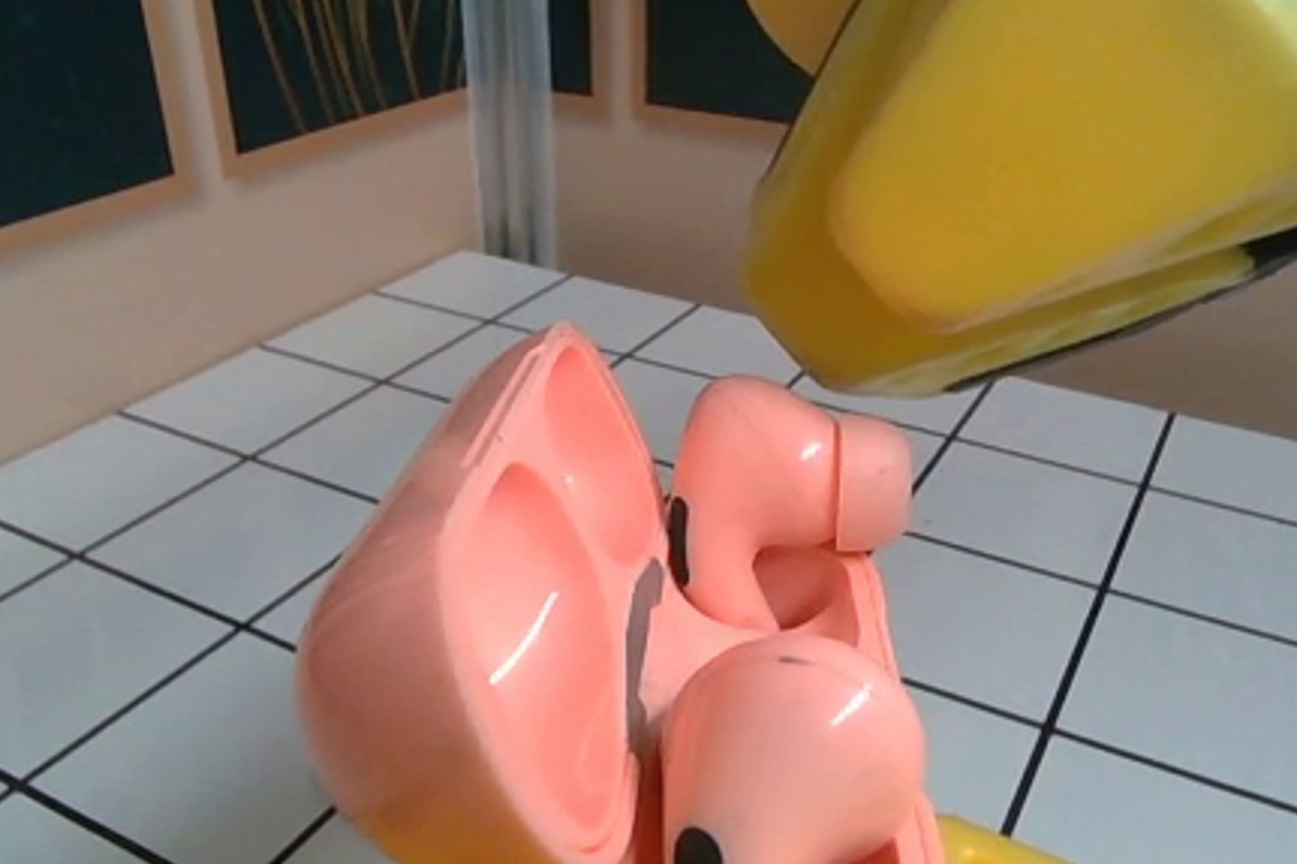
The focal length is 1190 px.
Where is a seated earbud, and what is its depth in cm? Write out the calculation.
Pixel: (795, 742)
Edges: (663, 791), (919, 791)
Span in the image = 919 - 663 = 256 px
True span: about 1.5 cm
Depth = focal length * true span / span in the image = 1190 * 1.5 / 256 = 7.0 cm
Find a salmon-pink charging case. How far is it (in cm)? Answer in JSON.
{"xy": [501, 645], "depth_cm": 6.5}
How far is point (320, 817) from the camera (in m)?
0.391
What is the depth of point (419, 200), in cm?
81.4
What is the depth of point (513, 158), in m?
0.859
